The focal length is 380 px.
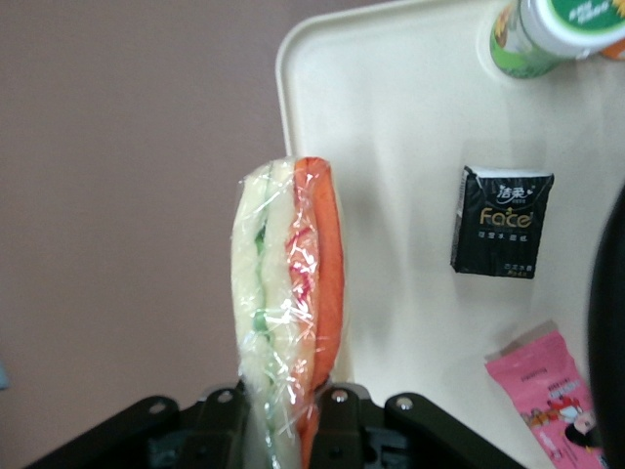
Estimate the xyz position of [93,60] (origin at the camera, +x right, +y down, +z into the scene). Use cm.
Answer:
(-18.0, -14.1, 30.0)

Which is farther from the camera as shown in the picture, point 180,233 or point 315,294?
point 180,233

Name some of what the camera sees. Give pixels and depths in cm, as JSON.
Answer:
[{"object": "green-lidded cup", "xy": [546, 29], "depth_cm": 17.5}, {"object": "sandwich", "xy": [287, 284], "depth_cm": 15.8}, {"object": "black packet", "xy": [499, 223], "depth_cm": 24.9}]

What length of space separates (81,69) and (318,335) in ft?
0.992

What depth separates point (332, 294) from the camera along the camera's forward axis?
161 millimetres

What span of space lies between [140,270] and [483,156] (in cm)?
29.8

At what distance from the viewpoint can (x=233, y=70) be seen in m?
0.284

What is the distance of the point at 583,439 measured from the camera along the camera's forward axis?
27.8 cm

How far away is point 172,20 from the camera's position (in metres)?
0.284

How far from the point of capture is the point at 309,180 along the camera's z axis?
7.57 inches

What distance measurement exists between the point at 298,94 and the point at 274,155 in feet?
0.161

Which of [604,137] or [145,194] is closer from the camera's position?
[604,137]

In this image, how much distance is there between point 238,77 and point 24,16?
186mm

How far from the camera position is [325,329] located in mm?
152

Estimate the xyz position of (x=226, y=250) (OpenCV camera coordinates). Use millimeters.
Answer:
(-76, 13, 317)

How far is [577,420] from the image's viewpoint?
276 mm

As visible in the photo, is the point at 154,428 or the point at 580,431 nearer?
the point at 154,428

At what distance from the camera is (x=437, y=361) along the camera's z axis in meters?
0.307
